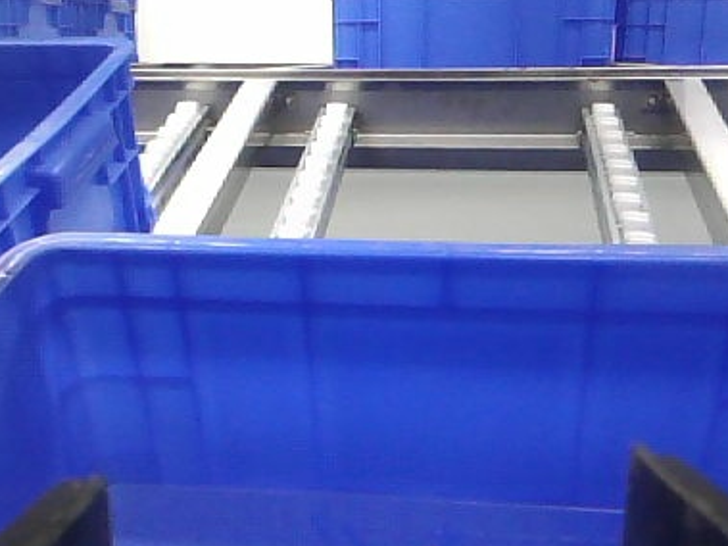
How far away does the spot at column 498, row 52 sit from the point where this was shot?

About 135.3 centimeters.

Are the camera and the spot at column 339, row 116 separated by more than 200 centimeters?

No.

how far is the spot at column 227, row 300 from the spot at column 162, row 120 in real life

Looks like 68.0 centimeters.

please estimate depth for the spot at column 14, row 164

About 55.0 centimeters from the camera.

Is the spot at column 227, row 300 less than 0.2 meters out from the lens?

No.

